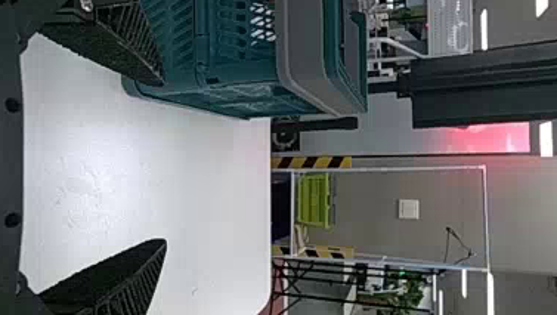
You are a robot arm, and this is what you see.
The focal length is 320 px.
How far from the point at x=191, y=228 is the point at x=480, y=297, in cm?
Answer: 492.7
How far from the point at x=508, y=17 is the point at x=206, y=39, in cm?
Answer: 548.0
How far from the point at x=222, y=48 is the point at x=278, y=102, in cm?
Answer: 14.1
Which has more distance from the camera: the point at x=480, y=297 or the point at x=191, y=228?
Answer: point at x=480, y=297
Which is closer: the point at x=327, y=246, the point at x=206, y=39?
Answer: point at x=206, y=39
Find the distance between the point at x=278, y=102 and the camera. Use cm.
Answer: 46.6
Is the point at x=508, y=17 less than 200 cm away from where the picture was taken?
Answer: Nope.
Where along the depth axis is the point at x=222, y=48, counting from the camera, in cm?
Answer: 34.4
